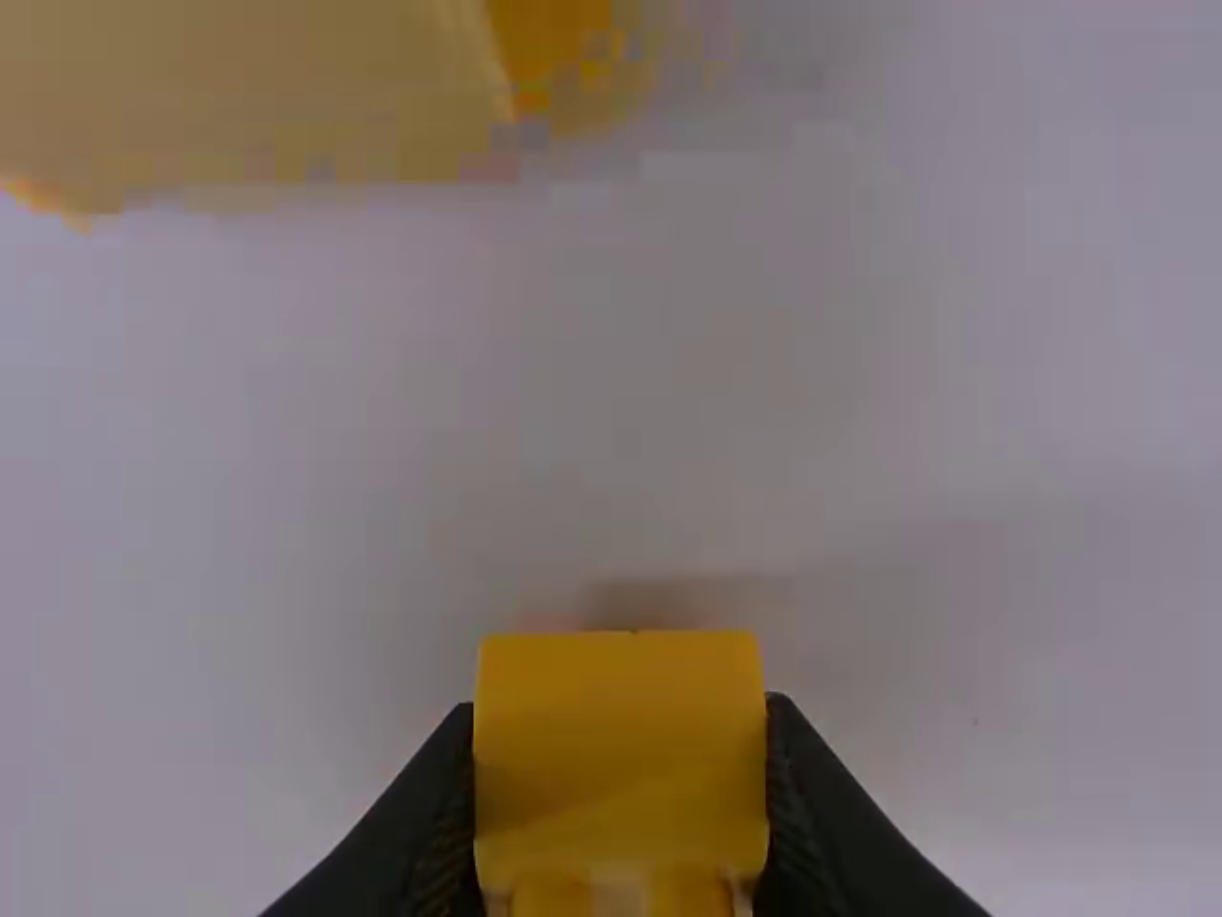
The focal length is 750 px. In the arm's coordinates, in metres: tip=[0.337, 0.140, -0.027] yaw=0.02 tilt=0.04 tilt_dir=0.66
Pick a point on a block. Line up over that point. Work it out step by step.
Block: pixel (623, 765)
Where the gripper would land: (618, 741)
Gap right in the image ≈ 0.000 m
Gap up in the image ≈ 0.010 m (measured in the arm's xy plane; from this camera angle, the point appears below the landing spot)
Image right, in the arm's axes = (cos(yaw), sin(yaw)) = (cos(0.02), sin(0.02)) = (1.000, 0.020)
Image up, in the arm's axes = (-sin(yaw), cos(yaw)) = (-0.020, 1.000)
Move = gap right × image right + gap up × image up = 0.000 × (1.000, 0.020) + 0.010 × (-0.020, 1.000) = (0.000, 0.010) m
Target = tip + move = (0.337, 0.140) + (0.000, 0.010) = (0.337, 0.150) m
Distance to move = √(0.000² + 0.010²) = 0.010 m
Lined up to begin with (within 0.02 m)? 0.010 < 0.02, so yes
